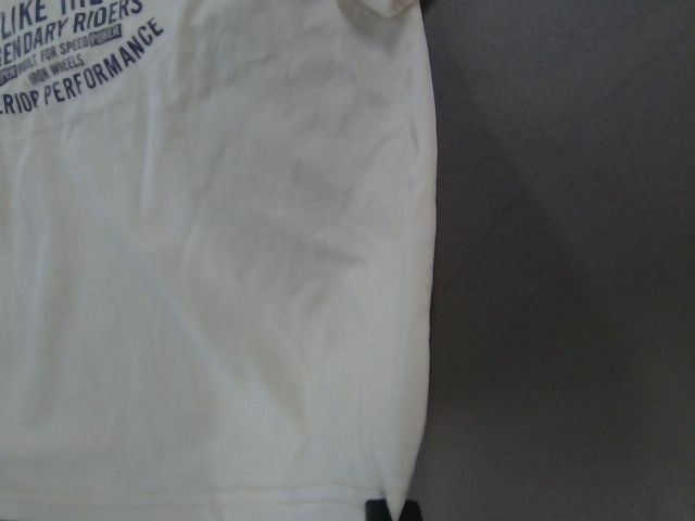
Question: Please report the distance between the lens and the spot at <311, 92>. (in m)
Answer: ~0.226 m.

Question: Which is farther away in this picture, the spot at <417, 170> or the spot at <156, 366>?
Answer: The spot at <156, 366>.

Question: Need depth of the spot at <83, 122> from the camera. (in m)
Answer: ~0.261 m.

